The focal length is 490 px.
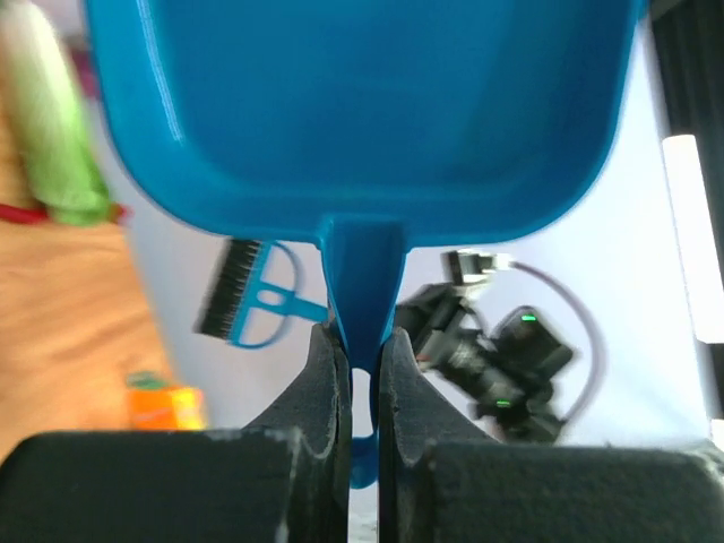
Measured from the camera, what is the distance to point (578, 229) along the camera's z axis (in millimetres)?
849

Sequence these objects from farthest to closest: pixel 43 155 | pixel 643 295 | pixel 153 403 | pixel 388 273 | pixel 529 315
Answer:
pixel 643 295
pixel 153 403
pixel 43 155
pixel 529 315
pixel 388 273

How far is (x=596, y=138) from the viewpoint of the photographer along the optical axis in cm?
11.4

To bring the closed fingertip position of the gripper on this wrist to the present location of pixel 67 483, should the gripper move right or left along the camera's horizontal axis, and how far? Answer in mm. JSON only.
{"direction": "left", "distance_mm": 20}

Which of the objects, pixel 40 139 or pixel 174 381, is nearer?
pixel 40 139

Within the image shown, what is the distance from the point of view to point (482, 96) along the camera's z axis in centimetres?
12.4

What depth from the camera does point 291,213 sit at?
12.3 centimetres

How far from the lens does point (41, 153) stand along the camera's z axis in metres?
0.609

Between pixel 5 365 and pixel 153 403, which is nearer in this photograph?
pixel 5 365

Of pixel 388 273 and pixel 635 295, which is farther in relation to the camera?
pixel 635 295

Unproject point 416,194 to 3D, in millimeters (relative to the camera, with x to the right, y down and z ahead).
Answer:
(15, -21, 131)

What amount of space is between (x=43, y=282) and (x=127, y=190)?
0.318m

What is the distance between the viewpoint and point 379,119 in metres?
0.127

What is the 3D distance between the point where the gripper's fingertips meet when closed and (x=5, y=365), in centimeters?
53.9

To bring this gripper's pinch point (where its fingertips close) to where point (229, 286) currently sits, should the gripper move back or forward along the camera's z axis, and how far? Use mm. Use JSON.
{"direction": "forward", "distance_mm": 304}

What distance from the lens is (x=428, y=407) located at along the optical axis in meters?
0.085

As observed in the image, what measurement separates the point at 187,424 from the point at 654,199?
84.9 cm

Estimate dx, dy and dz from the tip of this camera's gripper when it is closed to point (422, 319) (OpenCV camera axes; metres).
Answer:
(0.061, 0.030, 0.352)

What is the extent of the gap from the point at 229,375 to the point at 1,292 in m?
0.457

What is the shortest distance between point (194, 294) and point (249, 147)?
83.9 centimetres

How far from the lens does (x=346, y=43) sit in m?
0.121

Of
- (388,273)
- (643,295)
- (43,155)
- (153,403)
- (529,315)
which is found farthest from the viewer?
(643,295)

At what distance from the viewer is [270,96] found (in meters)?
0.125

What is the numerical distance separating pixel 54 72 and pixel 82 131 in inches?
3.02

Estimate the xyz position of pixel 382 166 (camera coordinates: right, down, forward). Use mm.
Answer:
(6, -28, 130)

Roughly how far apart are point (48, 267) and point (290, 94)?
63.2 centimetres

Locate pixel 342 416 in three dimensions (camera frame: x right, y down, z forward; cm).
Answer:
(-0.3, 2.4, 8.1)
